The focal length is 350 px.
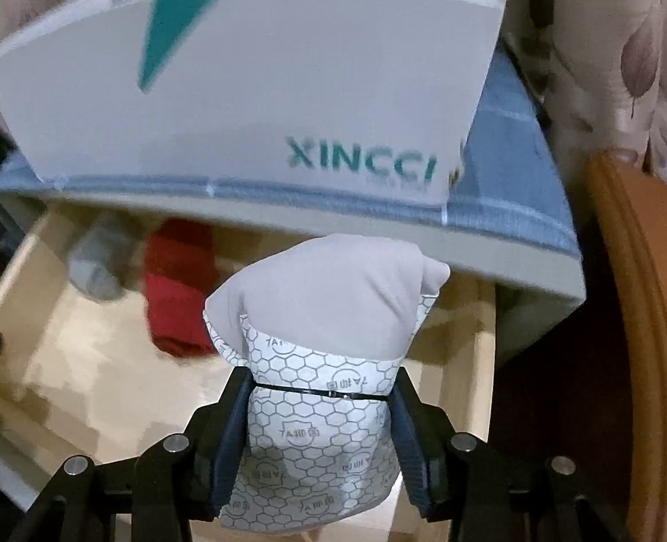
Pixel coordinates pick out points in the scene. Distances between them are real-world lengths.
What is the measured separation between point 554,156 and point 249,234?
347mm

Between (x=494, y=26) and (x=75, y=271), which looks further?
(x=75, y=271)

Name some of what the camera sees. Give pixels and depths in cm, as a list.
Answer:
- open wooden drawer (483, 355): 20.5 cm

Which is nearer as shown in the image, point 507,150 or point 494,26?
point 494,26

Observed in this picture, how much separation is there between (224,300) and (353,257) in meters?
0.044

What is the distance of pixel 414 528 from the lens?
0.201 m

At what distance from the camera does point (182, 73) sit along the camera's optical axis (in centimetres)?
12.5

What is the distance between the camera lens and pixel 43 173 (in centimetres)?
18.6

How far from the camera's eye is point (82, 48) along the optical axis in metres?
0.107

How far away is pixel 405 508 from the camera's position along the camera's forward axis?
211 mm

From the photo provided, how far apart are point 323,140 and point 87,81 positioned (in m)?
0.127

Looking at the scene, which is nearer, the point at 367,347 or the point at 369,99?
the point at 367,347

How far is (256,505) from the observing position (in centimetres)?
8.9

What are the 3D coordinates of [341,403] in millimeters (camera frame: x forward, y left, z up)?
(92, -2, -36)

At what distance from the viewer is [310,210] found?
17.7cm

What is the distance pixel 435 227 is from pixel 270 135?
0.304 feet

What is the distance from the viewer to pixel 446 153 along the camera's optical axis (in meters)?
0.148

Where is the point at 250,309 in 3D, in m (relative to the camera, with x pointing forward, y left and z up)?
(0.100, 0.024, -0.011)
